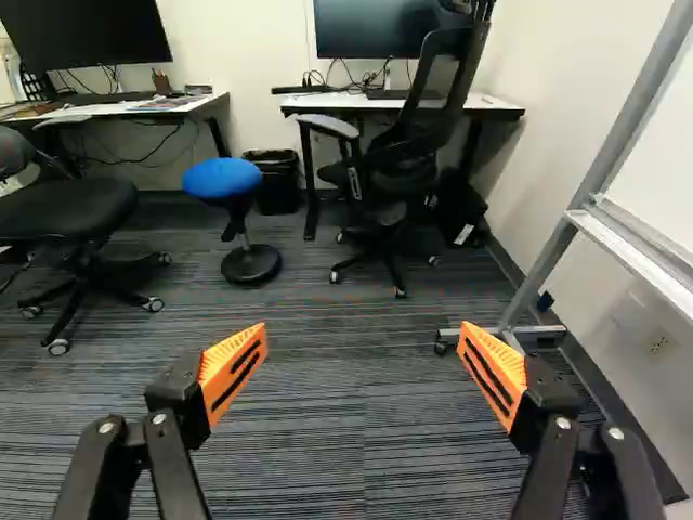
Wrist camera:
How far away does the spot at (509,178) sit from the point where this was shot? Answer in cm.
145.6
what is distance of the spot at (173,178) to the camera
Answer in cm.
199.2
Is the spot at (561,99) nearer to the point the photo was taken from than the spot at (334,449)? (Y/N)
N
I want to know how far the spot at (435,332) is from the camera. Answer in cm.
118.2
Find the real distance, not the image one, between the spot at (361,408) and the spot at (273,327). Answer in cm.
53.4
